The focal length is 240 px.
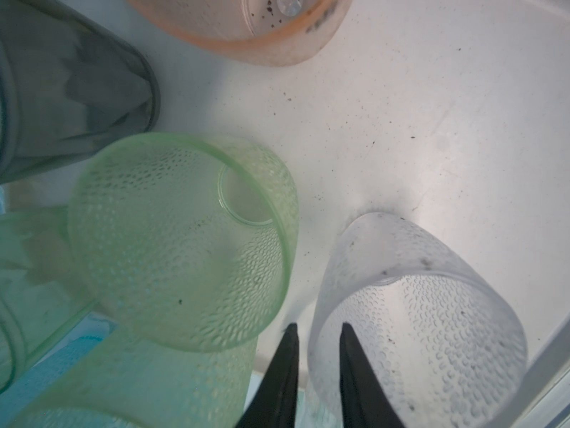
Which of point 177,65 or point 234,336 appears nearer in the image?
point 234,336

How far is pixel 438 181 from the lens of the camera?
0.13 metres

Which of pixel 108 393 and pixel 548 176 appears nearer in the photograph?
pixel 108 393

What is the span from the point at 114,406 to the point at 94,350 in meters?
0.03

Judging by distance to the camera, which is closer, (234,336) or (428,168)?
(234,336)

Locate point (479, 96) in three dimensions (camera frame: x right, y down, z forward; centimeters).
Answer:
(10.2, -5.7, 10.9)

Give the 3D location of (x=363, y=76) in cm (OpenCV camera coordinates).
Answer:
(4.2, -6.8, 11.9)

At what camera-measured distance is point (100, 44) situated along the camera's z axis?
0.365 ft

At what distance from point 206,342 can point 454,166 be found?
0.14 meters

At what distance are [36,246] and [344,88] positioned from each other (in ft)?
0.55

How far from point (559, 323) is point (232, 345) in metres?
0.21

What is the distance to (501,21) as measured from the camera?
9.7 cm

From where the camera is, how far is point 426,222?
5.42 inches

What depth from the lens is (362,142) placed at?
0.13 m

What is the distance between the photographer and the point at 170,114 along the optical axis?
0.15 m

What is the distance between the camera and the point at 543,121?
4.17 inches

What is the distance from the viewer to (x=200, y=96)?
0.14 m
